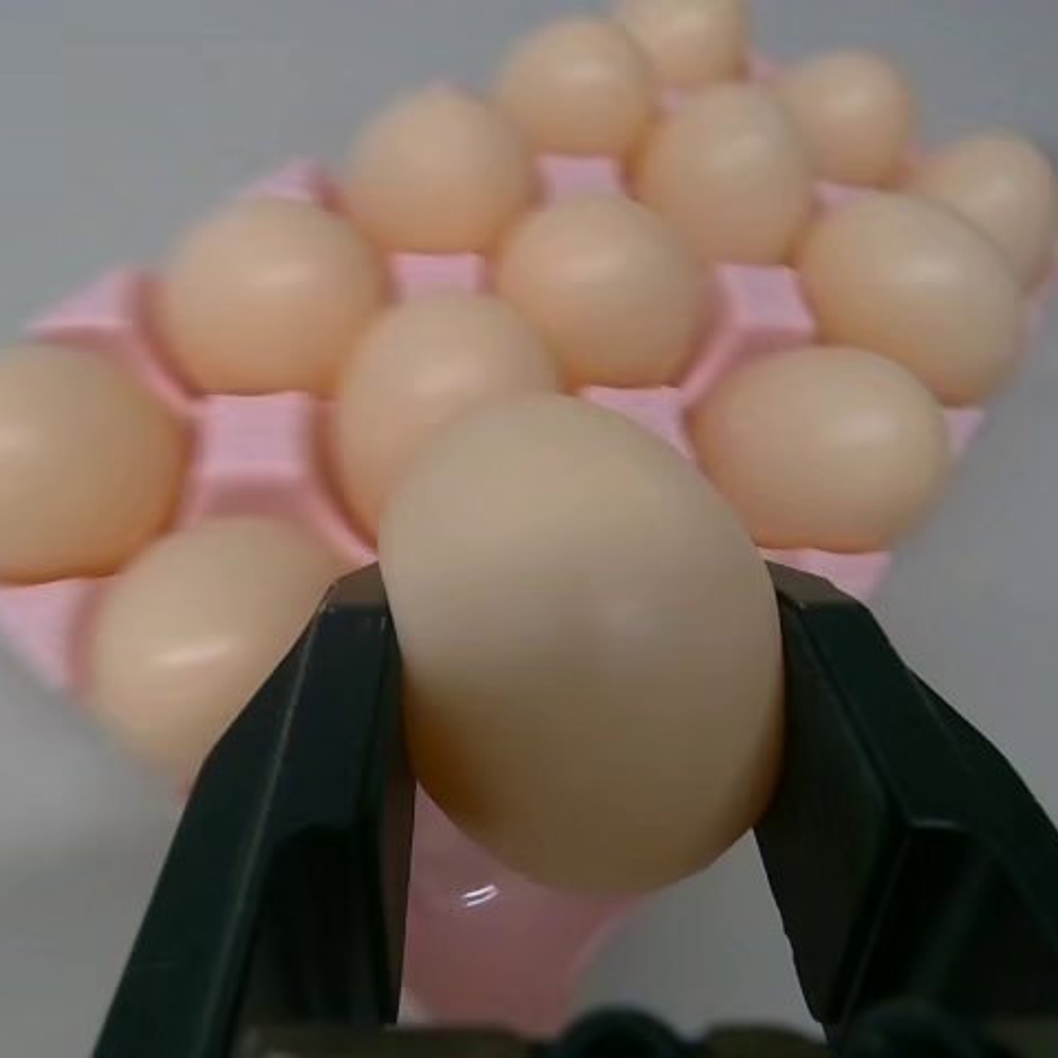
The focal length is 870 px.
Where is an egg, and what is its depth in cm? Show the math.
Position in the image: (36, 457)
Edge pixels: (40, 347), (40, 580)
Span in the image = 580 - 347 = 233 px
Actual span: about 3.5 cm
Distance = focal length * actual span / span in the image = 870 * 3.5 / 233 = 13.1 cm
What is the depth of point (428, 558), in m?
0.081
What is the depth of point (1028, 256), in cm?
19.0
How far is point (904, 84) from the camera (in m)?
0.202
